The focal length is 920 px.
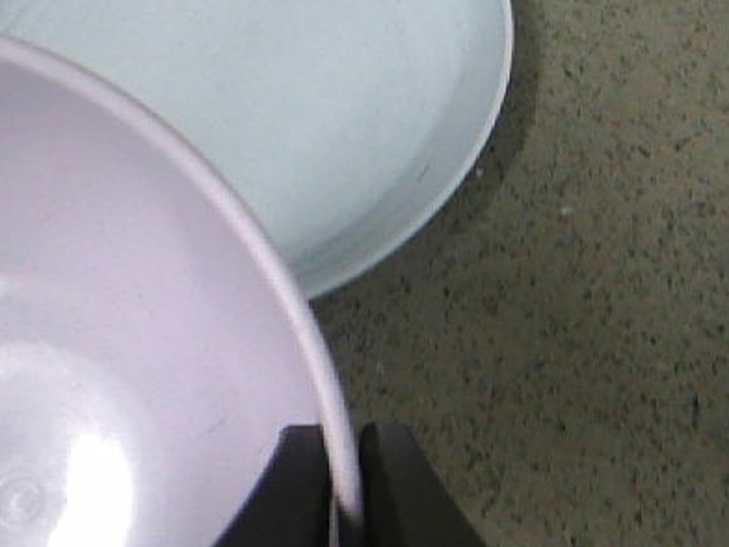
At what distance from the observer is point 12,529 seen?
15.7 centimetres

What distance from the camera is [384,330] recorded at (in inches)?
11.19

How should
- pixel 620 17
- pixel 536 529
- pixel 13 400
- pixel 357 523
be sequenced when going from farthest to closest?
pixel 620 17 > pixel 536 529 > pixel 13 400 > pixel 357 523

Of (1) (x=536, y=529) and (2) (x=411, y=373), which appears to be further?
(2) (x=411, y=373)

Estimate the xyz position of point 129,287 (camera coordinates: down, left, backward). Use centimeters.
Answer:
(0.2, 3.8, -15.0)

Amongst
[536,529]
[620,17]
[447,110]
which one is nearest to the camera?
[536,529]

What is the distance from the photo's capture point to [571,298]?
0.282 meters

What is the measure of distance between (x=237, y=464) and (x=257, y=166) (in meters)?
0.181

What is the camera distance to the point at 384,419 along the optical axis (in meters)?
0.269

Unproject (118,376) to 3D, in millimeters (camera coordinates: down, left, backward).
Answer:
(18, 42, -157)

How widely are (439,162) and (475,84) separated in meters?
0.033

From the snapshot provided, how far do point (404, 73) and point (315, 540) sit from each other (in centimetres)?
25.4

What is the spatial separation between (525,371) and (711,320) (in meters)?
0.057

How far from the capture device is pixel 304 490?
0.096m

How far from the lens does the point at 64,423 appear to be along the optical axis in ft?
0.521

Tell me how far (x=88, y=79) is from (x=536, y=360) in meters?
0.188

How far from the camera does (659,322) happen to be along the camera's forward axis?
0.275m

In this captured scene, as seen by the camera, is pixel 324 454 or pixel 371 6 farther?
pixel 371 6

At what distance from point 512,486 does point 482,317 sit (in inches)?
2.08

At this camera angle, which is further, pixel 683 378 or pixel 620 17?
pixel 620 17

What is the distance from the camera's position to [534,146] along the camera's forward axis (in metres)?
0.313

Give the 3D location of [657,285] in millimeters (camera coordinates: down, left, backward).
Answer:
(4, -89, -281)

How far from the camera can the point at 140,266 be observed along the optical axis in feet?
0.479
